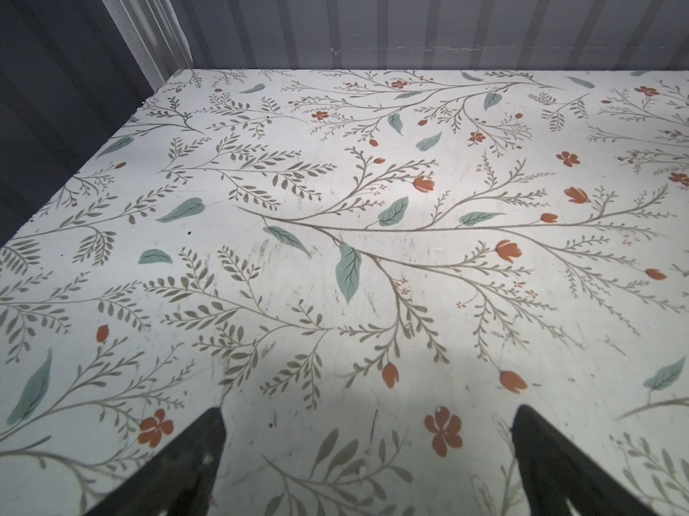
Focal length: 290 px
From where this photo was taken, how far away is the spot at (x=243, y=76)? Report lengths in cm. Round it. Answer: The spot at (x=243, y=76) sits about 33 centimeters away.
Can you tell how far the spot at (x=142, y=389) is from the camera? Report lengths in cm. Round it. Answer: Maybe 14 centimeters.
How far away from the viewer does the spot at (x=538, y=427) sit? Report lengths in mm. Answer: The camera is 78 millimeters from the spot at (x=538, y=427).
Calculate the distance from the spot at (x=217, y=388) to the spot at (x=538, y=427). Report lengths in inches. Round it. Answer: About 5 inches, straight-line.
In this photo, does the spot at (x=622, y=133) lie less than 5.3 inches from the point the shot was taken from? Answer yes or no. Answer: No
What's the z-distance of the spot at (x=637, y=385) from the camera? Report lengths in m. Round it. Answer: 0.12 meters or so.
